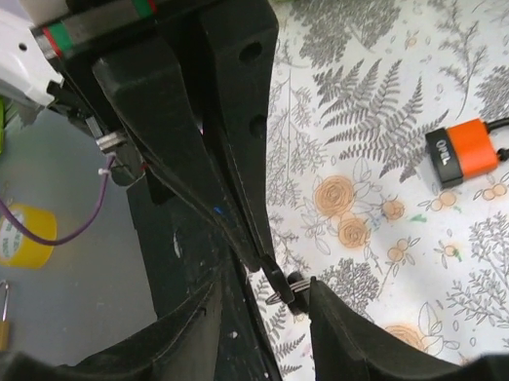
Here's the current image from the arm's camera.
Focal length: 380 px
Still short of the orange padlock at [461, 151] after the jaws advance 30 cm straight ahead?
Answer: No.
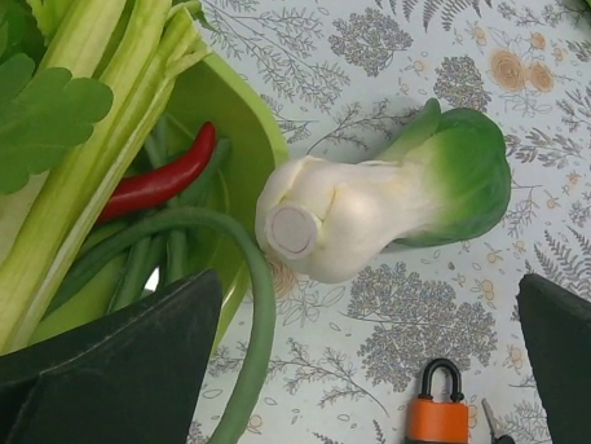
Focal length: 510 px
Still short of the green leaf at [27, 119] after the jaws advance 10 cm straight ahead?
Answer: No.
